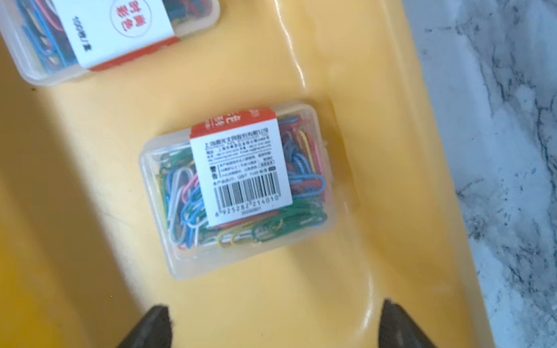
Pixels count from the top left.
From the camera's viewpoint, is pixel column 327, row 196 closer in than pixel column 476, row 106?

yep

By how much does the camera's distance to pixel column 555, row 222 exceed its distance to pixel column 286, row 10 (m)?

0.050 meters

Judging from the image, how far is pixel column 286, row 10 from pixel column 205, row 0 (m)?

0.036 meters

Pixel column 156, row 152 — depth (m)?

0.125 meters

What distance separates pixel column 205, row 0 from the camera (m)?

0.122 meters

